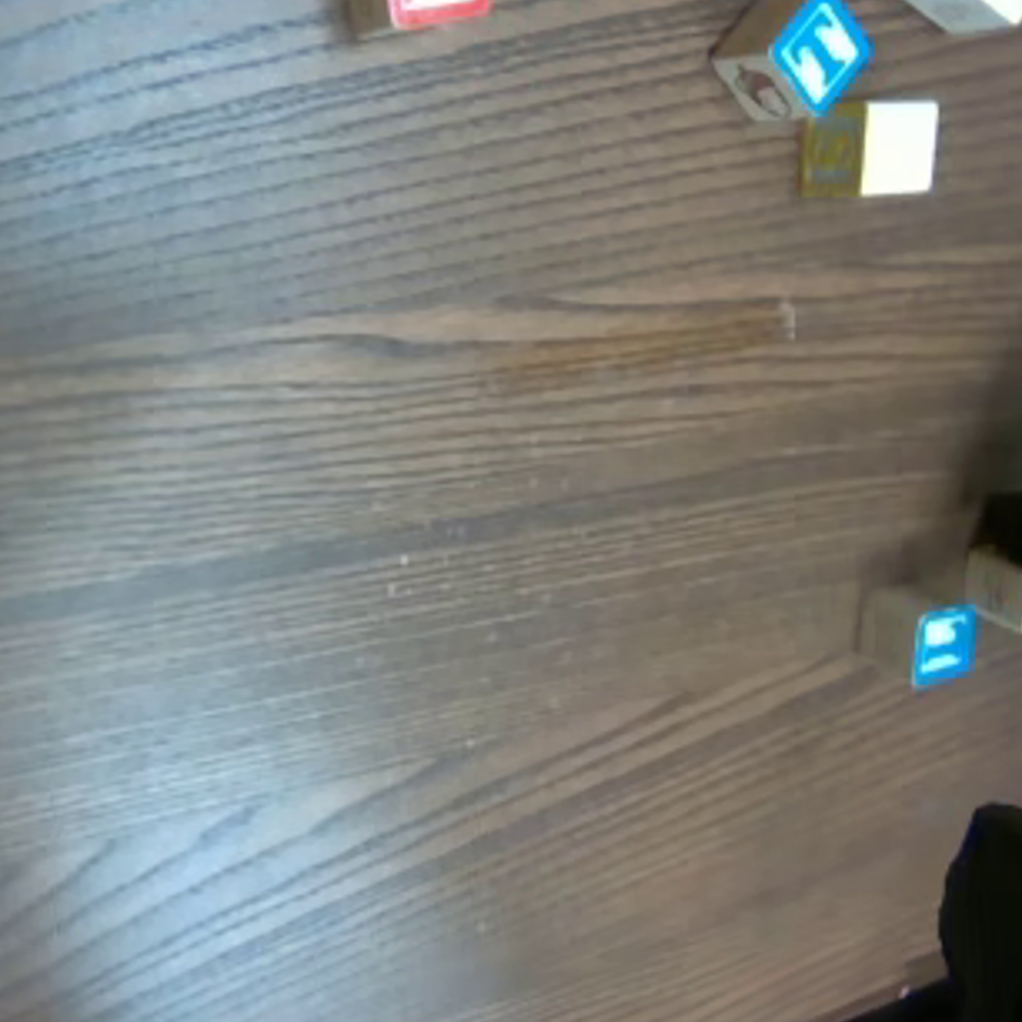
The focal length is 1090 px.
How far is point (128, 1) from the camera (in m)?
0.294
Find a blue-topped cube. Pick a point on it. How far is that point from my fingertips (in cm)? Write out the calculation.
Where the fingertips would meet: pixel (360, 864), depth ≈ 9.5 cm
Blue-topped cube: pixel (793, 55), depth ≈ 33.6 cm
Ahead = object depth - fingertip depth = 33.6 - 9.5 = 24.1 cm
Right of the fingertips ≈ 13.2 cm
Down from the fingertips ≈ -16.6 cm
Distance = sqrt(ahead^2 + right^2 + down^2) = sqrt(24.1^2 + 13.2^2 + (-16.6)^2) = 32.1 cm
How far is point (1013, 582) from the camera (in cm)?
44.9
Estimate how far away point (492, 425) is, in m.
0.370
